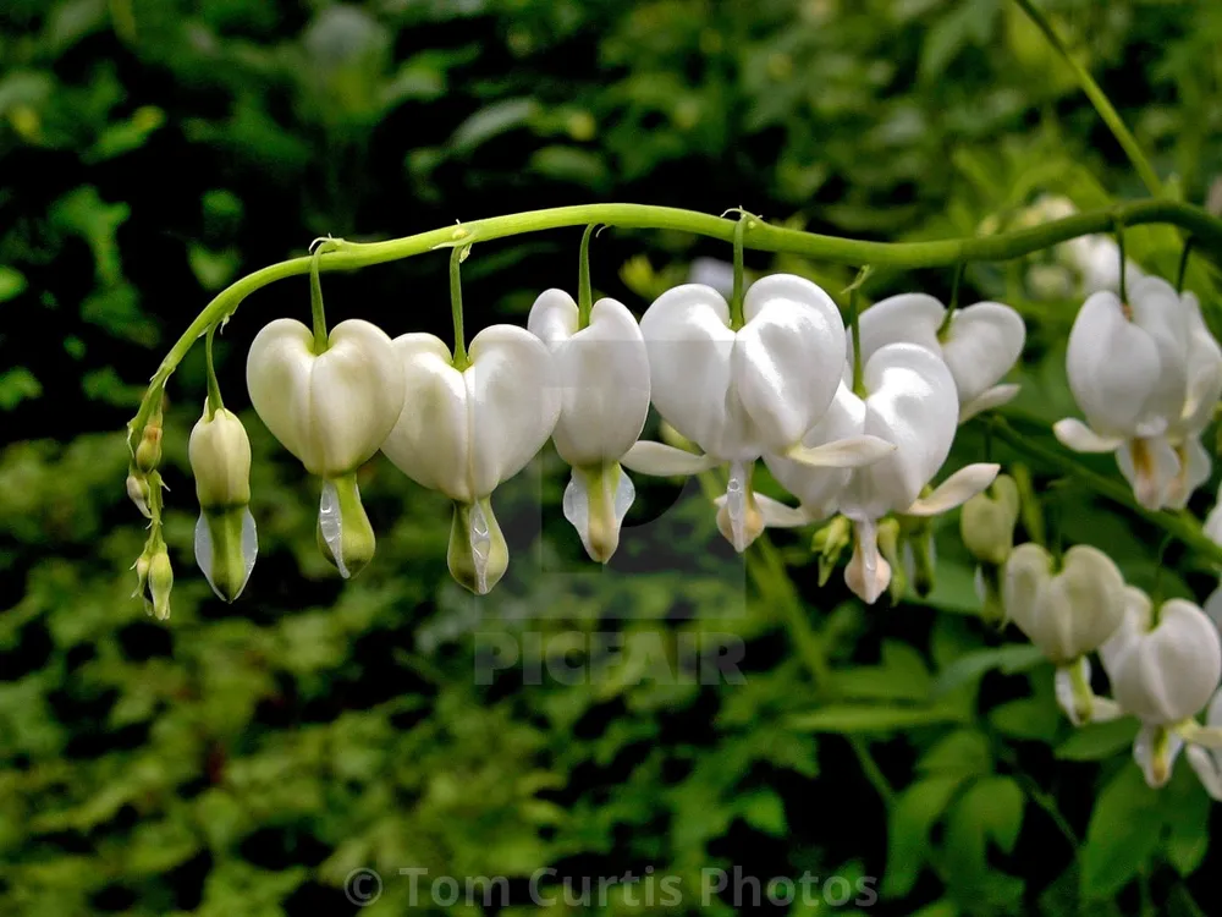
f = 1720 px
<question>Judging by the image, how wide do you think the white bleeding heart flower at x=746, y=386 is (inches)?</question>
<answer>The physical width of the white bleeding heart flower at x=746, y=386 comes out to 0.8 inches.</answer>
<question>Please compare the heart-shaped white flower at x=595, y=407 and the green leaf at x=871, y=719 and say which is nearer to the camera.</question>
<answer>Looking at the heart-shaped white flower at x=595, y=407 and the green leaf at x=871, y=719, what sits nearer the lens is the heart-shaped white flower.</answer>
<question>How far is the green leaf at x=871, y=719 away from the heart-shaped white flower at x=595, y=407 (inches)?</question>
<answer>The segment joining the green leaf at x=871, y=719 and the heart-shaped white flower at x=595, y=407 has a length of 4.9 inches.</answer>
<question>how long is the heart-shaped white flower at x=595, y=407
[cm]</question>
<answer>Measured end to end, the heart-shaped white flower at x=595, y=407 is approximately 2.8 centimeters.</answer>
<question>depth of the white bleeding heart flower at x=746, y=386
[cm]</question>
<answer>From the viewpoint of this photo, the white bleeding heart flower at x=746, y=386 is 18.3 centimeters away.</answer>
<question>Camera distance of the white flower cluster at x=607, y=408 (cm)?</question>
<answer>From where the picture was taken, the white flower cluster at x=607, y=408 is about 17.9 centimeters away.</answer>
